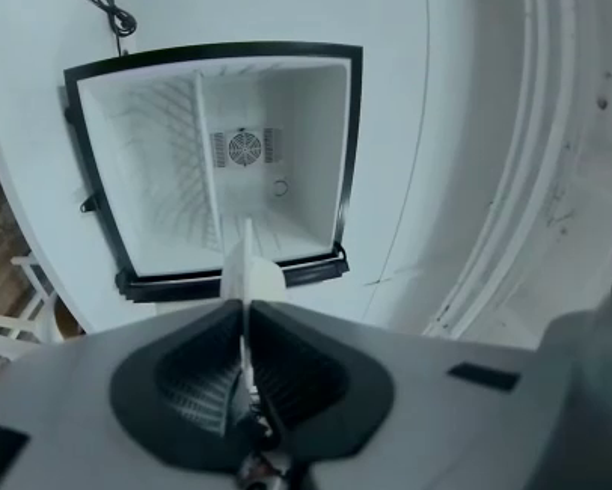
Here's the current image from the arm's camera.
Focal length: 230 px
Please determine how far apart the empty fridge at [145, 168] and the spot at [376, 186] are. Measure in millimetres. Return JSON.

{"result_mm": 1219}

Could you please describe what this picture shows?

A gripper is in front of an open, white-lined box with a black rim and a round fan grille inside, sitting on a white surface.

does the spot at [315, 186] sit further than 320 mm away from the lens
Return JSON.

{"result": true}

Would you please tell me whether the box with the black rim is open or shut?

It is open.

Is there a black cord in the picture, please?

Yes, there is.

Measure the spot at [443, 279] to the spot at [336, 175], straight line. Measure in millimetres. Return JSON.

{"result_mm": 2472}

